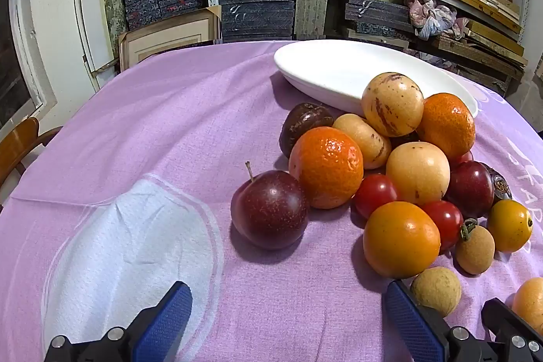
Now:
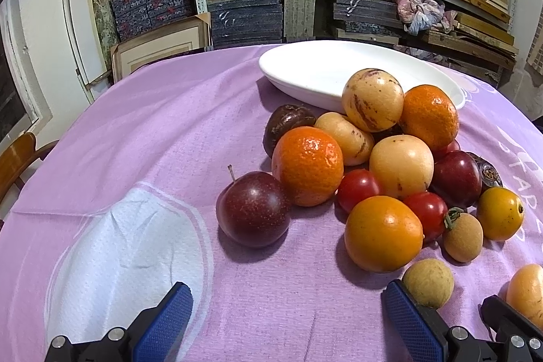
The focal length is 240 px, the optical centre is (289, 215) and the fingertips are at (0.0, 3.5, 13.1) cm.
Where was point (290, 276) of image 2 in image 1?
[302, 279]
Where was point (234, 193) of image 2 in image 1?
[253, 192]
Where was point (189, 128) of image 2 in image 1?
[200, 121]
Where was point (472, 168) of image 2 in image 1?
[486, 179]
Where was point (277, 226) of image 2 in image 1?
[296, 228]
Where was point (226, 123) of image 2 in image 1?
[239, 117]
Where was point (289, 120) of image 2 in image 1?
[308, 119]
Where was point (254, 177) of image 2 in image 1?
[274, 176]
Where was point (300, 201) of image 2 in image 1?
[318, 203]
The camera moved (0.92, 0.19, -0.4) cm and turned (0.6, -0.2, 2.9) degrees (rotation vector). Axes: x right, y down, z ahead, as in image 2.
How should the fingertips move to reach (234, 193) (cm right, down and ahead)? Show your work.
Match in image 1: (253, 192)
Lens distortion: small
Without the rotation = (253, 192) rotated by (-0.6, 0.2, -2.9) degrees = (253, 196)
Shift in x = 253 - 234 = 19 px
Pixels from centre = 253 - 289 = -36 px
Depth = (focal length * move right - pixels from centre * move ahead) / shift = (240 * 0.92 - (-36) * (-0.4)) / 19 = (220.8 - 14.4) / 19 = 206.4 / 19 = 10.9 cm
Right of the camera = (x - centre x) * depth / focal length = (234 - 289) * 10.9 / 240 = -2.5 cm
Down from the camera = (y - centre y) * depth / focal length = (193 - 215) * 10.9 / 240 = -1.0 cm
Offset = (right, down, depth) - fingertips = (-2.5, -1.0, 10.9) - (0.0, 3.5, 13.1) = (-2.5, -4.5, -2.2) cm
Is that point where the fingertips would close? no
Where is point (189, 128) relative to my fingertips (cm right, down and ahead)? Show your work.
Match in image 1: (200, 121)
Lens distortion: too large to triangulate
Depth by eye ~ 20.1 cm
Right of the camera ~ -9.4 cm
Down from the camera ~ -8.2 cm
Offset = (right, down, depth) - fingertips = (-9.4, -8.2, 20.1) - (0.0, 3.5, 13.1) = (-9.4, -11.7, 7.0) cm
Is that point where the fingertips would close? no
